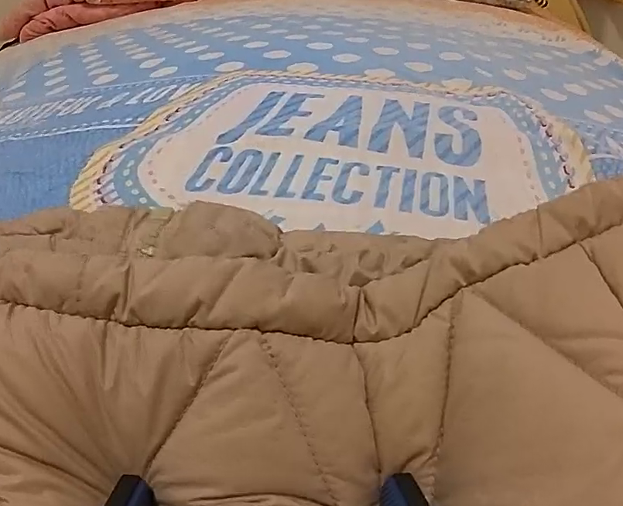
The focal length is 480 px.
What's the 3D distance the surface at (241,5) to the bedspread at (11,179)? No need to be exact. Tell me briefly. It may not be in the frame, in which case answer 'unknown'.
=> Approximately 747 millimetres.
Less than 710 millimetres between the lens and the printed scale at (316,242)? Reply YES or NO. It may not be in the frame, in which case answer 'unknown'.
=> unknown
